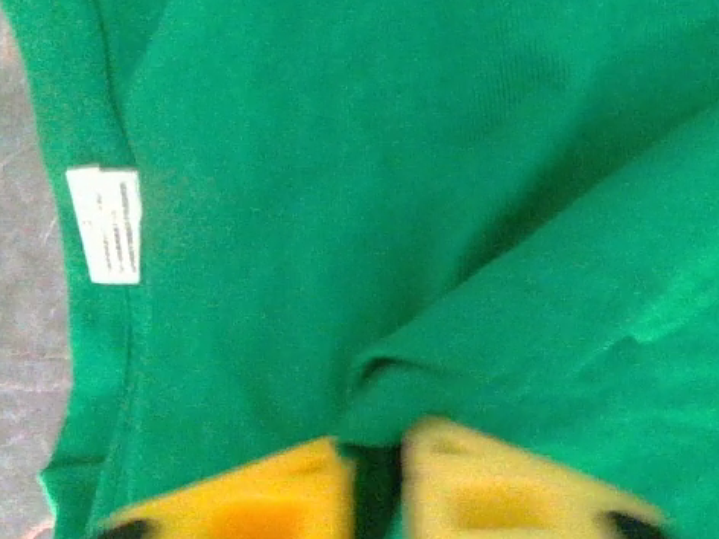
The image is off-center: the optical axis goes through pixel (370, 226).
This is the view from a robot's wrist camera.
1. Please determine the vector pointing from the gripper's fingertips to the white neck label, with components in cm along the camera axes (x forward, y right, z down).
[6.3, -7.1, -3.5]
